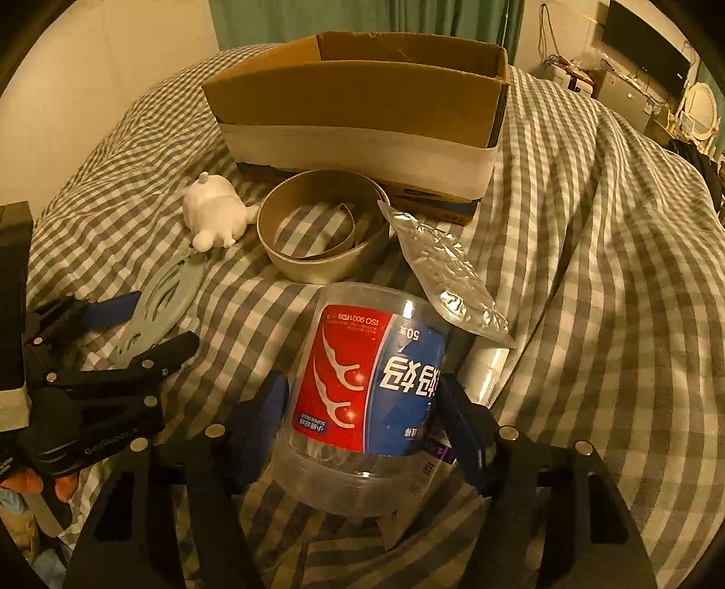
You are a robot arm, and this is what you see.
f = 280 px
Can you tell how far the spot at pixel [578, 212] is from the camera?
16.1 centimetres
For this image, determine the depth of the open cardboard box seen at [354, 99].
12.1 centimetres
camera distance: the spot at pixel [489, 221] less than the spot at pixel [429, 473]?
No
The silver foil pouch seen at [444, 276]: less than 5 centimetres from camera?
No
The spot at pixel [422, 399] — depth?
9.2 centimetres
